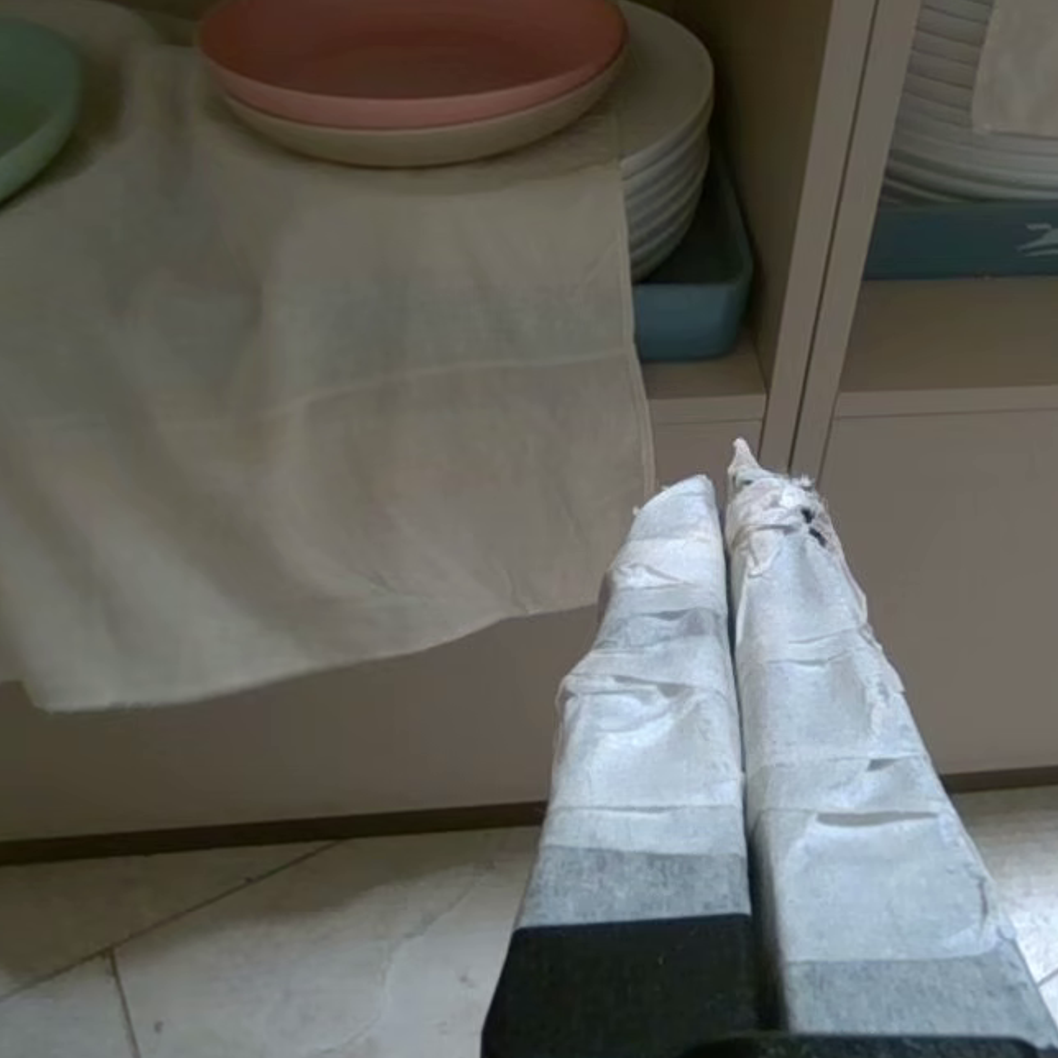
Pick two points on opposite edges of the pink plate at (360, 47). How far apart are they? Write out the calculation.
True size ≈ 18.6 cm
Endpoints: (199, 47), (621, 47)
Size in pixels = 621 - 199 = 422 px
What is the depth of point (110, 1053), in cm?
66.8
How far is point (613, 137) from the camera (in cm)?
45.0
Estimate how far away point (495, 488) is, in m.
0.479
